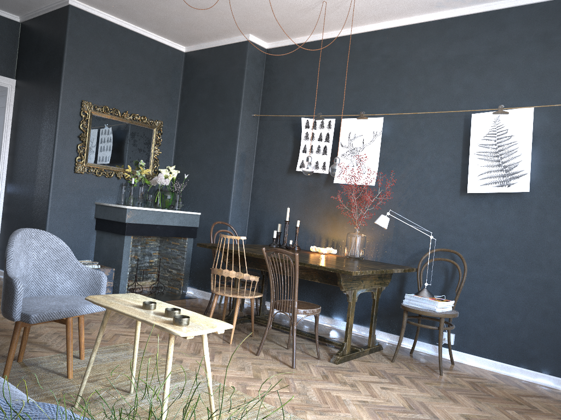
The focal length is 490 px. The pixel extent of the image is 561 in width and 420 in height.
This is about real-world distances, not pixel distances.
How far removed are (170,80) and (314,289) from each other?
10.2 feet

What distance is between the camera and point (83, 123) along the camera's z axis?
5.11 meters

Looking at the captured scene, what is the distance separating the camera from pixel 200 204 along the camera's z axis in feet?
18.8

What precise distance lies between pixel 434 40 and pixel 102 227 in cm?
383

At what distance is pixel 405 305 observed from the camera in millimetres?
3806

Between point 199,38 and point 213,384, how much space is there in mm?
4185

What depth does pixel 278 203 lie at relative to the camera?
538 cm

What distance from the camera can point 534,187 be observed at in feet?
12.4

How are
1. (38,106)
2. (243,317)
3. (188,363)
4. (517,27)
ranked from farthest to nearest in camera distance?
(38,106)
(243,317)
(517,27)
(188,363)

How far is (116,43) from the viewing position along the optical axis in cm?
536

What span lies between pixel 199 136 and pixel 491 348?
3.87m

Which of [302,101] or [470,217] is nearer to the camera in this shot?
[470,217]

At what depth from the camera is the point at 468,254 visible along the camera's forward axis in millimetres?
4064

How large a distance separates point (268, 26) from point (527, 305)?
3.62 m

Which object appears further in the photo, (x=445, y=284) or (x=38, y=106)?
(x=38, y=106)

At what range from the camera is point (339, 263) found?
151 inches

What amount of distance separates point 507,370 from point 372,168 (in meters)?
2.04

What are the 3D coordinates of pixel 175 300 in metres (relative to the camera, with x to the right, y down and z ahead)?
(-1.14, 0.90, 5.28)

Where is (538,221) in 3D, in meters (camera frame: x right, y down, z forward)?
(1.99, 0.03, 3.75)

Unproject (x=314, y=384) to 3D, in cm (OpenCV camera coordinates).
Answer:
(22, 107, 310)

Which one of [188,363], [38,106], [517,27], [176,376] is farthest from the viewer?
[38,106]

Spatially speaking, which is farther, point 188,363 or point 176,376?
point 188,363

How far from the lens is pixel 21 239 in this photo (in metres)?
2.84
